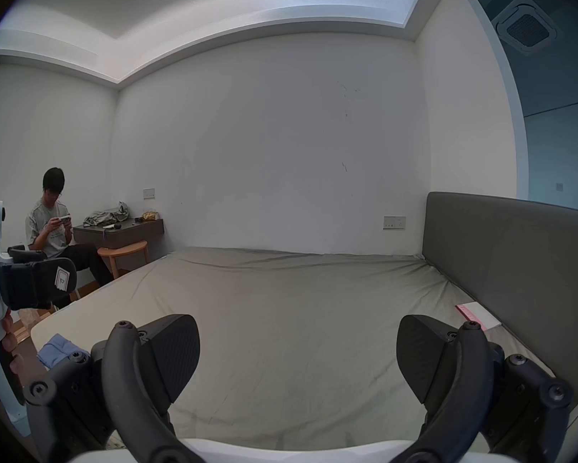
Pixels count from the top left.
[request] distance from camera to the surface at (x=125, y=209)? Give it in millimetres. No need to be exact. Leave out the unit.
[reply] 1668
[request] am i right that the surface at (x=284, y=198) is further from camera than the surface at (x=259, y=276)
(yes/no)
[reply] yes
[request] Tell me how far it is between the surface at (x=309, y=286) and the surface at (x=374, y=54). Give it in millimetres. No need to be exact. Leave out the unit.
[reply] 1780
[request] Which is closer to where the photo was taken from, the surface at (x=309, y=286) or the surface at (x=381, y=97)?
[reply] surface at (x=309, y=286)
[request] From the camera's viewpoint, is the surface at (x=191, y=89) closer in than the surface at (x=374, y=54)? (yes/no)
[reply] no
